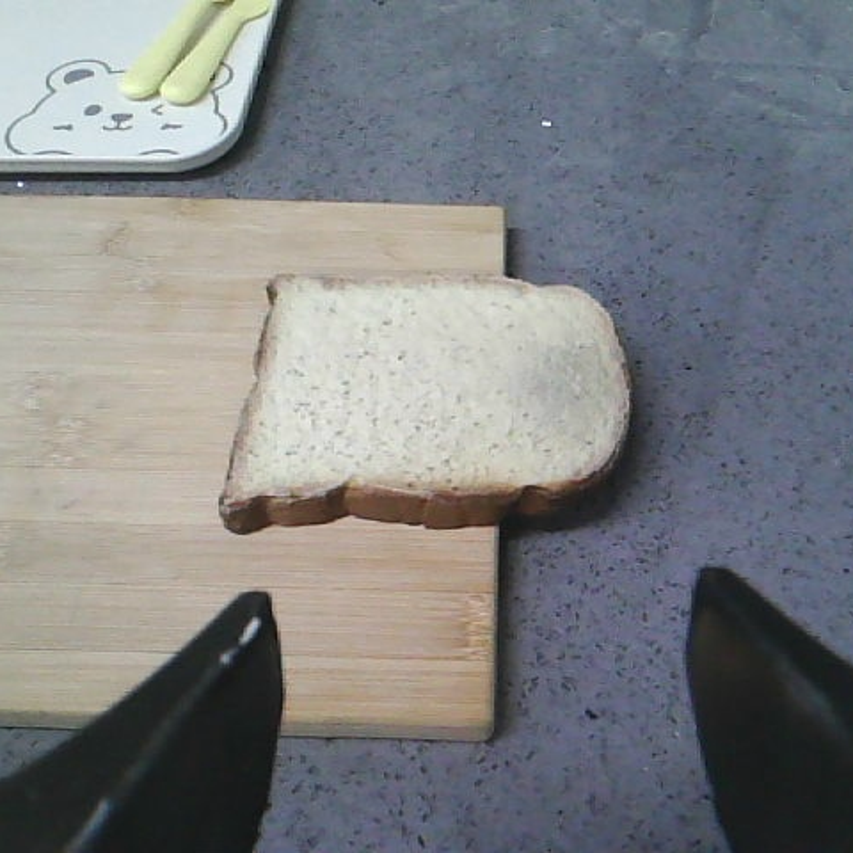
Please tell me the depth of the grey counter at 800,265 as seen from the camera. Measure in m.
about 0.400 meters

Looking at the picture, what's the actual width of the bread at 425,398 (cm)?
about 13.7 centimeters

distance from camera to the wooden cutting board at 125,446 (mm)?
about 321 millimeters

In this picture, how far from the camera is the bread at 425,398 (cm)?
about 31.1 centimeters

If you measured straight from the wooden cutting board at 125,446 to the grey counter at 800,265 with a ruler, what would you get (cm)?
about 29.7 centimeters

